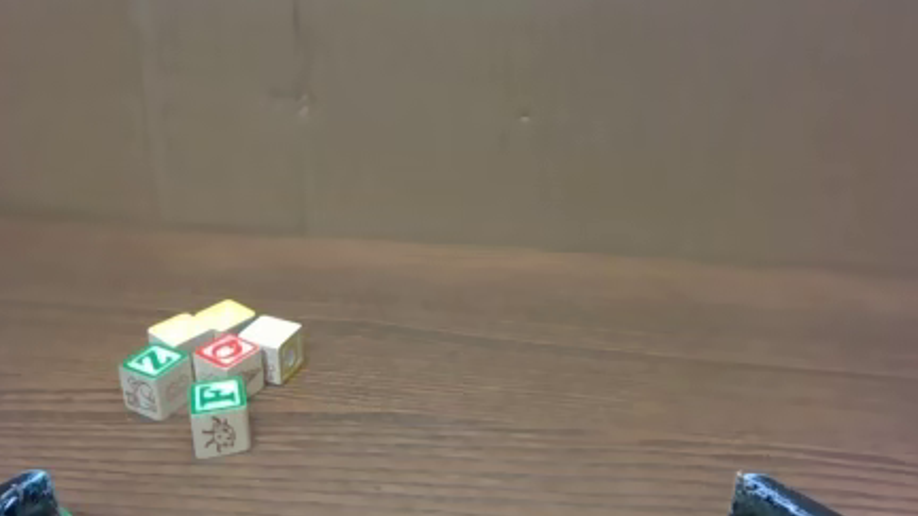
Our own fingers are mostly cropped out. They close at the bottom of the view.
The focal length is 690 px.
quick check: the block at x=270, y=332 left or right of the tool tip
Tell me briefly. -> Left, as far as I can tell.
What forward distance along the gripper's axis separates the fingertips from the white cube at x=156, y=368? Tell me briefly. -> About 26.6 centimetres.
What lateral offset separates the white cube at x=156, y=368 from the gripper's fingertips? Tell me briefly. -> 13.8 centimetres to the left, approximately.
Would the gripper still be short of the block at x=270, y=332 after advancing 70 centimetres in the direction it points? -> no
